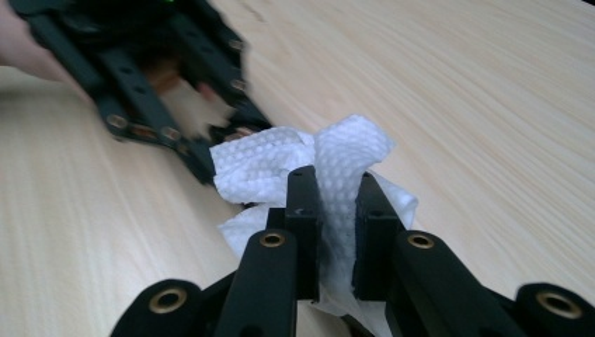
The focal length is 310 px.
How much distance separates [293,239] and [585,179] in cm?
24.7

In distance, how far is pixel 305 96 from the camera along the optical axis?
9.91 inches

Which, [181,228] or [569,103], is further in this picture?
[569,103]

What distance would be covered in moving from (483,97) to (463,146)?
0.064 meters

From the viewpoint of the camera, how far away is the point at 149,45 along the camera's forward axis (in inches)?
6.30

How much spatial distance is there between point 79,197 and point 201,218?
0.266 feet

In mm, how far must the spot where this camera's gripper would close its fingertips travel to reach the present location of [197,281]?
99

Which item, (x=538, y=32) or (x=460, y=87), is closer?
(x=460, y=87)

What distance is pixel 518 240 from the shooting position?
0.183m

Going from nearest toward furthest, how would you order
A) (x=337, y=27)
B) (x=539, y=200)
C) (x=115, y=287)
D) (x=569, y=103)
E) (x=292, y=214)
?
(x=292, y=214) < (x=115, y=287) < (x=539, y=200) < (x=569, y=103) < (x=337, y=27)

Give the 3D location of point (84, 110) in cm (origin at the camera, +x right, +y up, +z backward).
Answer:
(-16.6, 4.5, -23.7)

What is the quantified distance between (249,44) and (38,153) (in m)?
0.192

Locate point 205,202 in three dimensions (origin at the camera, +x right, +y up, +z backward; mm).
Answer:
(-58, -22, -193)

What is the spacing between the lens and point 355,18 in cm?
32.3

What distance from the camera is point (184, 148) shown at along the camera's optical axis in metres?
0.146

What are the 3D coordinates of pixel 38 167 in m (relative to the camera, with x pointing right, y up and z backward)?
(-0.175, 0.000, -0.205)

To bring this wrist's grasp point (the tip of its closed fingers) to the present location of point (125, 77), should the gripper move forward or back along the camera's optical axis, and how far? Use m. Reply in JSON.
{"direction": "forward", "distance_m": 0.027}

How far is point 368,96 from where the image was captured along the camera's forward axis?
0.831 feet

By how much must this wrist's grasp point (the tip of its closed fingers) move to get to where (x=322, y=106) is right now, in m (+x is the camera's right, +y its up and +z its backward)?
(0.011, 0.057, -0.133)

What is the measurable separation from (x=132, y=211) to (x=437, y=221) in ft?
0.620

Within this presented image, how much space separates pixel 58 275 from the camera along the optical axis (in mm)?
165

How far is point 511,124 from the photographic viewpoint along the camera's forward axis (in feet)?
0.782

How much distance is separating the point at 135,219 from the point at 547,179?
274mm

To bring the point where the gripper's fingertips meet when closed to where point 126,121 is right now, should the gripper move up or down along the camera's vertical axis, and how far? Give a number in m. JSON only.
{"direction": "up", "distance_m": 0.028}

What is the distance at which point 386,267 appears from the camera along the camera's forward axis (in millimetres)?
72

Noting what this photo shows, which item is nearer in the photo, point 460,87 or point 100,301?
point 100,301

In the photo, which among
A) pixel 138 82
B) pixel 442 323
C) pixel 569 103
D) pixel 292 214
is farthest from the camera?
pixel 569 103
